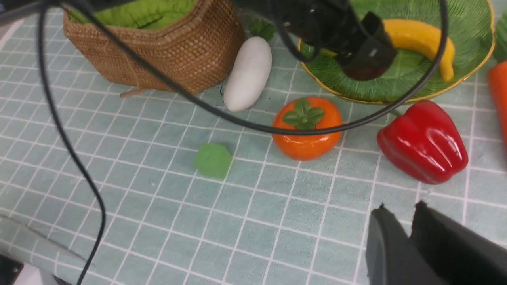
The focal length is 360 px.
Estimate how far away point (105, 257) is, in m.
0.484
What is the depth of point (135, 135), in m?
0.579
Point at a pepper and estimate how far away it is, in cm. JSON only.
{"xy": [424, 140], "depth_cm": 37.6}
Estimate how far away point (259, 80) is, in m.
0.516
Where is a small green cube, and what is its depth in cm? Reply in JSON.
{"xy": [212, 160], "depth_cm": 47.5}
